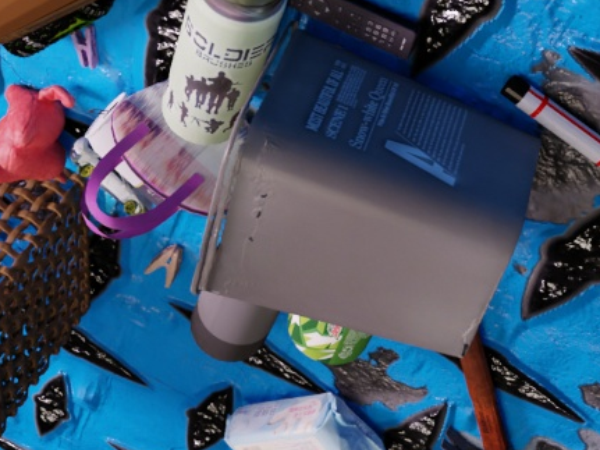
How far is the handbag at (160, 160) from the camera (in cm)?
114.3
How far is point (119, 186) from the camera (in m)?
1.266
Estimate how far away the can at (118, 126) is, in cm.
122.9
